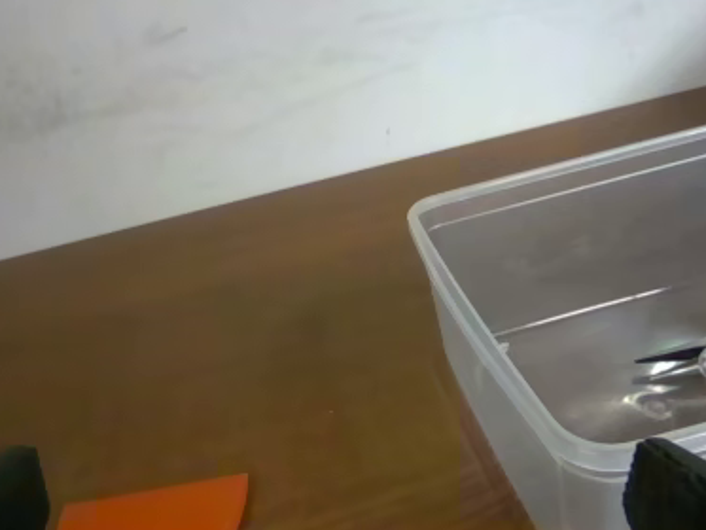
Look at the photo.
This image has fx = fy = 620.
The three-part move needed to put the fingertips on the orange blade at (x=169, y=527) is eighty-two millimetres to the left, one hundred seventy-four millimetres down and one hundred thirty-six millimetres forward.
